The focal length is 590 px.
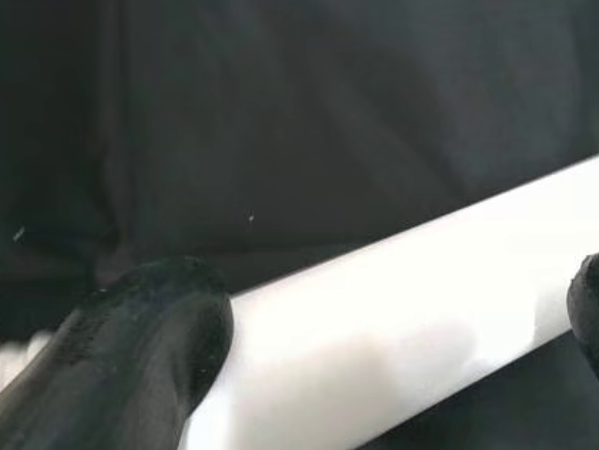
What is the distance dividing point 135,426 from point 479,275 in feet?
0.250

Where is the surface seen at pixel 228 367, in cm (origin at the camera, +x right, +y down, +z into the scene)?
(-1.2, 2.5, 10.3)

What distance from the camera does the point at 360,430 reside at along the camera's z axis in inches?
4.37

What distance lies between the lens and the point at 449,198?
14.0 cm

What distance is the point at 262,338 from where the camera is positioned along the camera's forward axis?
0.354 ft

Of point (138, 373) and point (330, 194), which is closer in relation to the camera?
point (138, 373)

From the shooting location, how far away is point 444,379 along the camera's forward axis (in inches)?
4.40

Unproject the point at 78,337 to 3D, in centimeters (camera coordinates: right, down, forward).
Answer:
(-2.5, 1.3, 6.9)

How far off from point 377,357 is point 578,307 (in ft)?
0.119

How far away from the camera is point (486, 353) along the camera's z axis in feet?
0.371

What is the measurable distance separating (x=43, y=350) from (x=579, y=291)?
80 millimetres

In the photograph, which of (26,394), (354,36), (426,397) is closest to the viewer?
(26,394)

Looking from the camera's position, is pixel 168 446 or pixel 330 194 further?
pixel 330 194

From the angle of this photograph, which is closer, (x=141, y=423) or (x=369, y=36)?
(x=141, y=423)

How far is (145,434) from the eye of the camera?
0.227 ft

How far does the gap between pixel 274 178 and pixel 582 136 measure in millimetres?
82

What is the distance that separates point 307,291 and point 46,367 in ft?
0.203

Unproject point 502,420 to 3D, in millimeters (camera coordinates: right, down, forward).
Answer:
(43, 41, 119)

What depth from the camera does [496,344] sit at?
0.113 metres

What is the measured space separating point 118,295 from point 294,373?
0.126 ft

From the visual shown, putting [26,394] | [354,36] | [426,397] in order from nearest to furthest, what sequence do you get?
[26,394] → [426,397] → [354,36]

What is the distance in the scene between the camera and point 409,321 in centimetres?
11.1

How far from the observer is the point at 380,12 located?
6.36 inches
